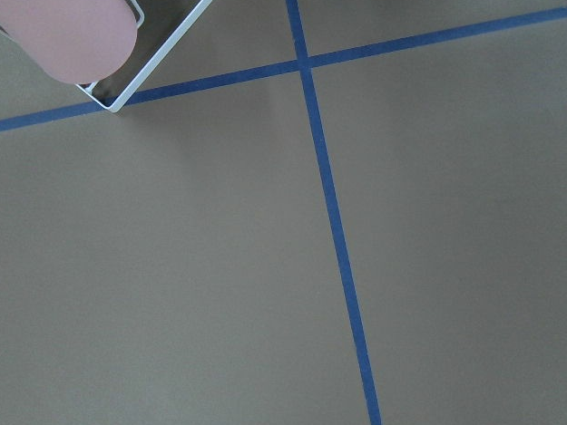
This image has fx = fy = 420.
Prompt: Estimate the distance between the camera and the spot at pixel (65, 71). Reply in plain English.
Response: The camera is separated from the spot at pixel (65, 71) by 29.1 centimetres.

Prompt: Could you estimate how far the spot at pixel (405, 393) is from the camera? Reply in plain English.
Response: The scene depth at the spot at pixel (405, 393) is 37.3 centimetres.

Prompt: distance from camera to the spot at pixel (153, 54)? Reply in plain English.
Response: From the lens, the spot at pixel (153, 54) is about 37.0 centimetres away.

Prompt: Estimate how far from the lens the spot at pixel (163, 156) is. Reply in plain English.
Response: The camera sees the spot at pixel (163, 156) at a depth of 37.3 centimetres.

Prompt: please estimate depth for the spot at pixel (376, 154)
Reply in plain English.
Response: The spot at pixel (376, 154) has a depth from the camera of 37.1 centimetres.

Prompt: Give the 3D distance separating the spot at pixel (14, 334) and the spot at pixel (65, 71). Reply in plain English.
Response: In the real scene, the spot at pixel (14, 334) and the spot at pixel (65, 71) are separated by 24.2 centimetres, point to point.

